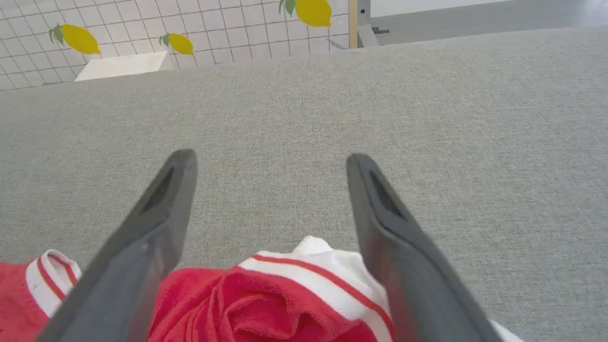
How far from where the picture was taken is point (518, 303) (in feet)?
0.73

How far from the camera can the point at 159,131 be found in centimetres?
35.0

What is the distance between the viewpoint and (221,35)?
0.92m

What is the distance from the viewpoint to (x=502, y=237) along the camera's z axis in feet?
0.81

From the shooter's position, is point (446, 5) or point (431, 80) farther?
point (446, 5)

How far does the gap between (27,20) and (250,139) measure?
916mm

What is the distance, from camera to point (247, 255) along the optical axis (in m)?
0.25

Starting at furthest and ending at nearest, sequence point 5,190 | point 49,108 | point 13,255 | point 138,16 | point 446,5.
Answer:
point 446,5 > point 138,16 > point 49,108 > point 5,190 > point 13,255

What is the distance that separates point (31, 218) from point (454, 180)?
0.31m

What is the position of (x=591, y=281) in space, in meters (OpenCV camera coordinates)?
(0.151, 0.057, 0.228)

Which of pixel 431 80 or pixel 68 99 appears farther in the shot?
pixel 68 99

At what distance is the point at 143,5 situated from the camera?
33.79 inches

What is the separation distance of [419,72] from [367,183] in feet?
1.03

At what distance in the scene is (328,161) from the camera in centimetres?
30.2

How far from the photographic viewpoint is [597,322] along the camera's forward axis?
0.21 m

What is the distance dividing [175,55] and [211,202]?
0.79m

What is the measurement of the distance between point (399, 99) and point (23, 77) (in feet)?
3.60

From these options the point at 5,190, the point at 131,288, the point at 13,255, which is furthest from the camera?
the point at 5,190

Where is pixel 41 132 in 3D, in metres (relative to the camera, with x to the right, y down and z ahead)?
(-0.267, -0.037, 0.369)

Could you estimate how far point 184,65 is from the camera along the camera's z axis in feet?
3.21

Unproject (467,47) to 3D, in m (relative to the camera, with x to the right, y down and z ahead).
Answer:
(0.171, -0.130, 0.419)

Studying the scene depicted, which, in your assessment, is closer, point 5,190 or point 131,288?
point 131,288

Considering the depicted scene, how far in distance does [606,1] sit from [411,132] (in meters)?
1.13
